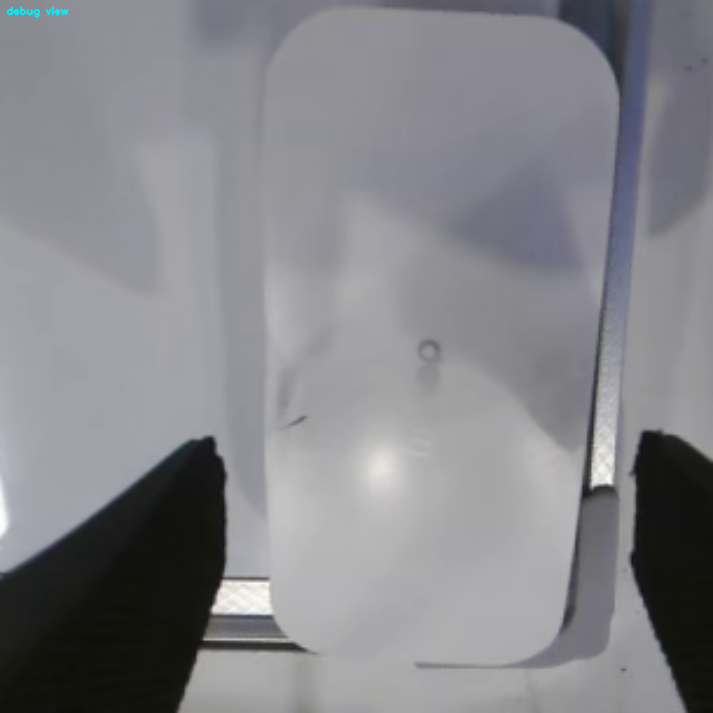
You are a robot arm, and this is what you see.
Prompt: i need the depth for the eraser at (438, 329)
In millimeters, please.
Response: 130

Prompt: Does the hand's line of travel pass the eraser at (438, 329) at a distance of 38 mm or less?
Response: Yes.

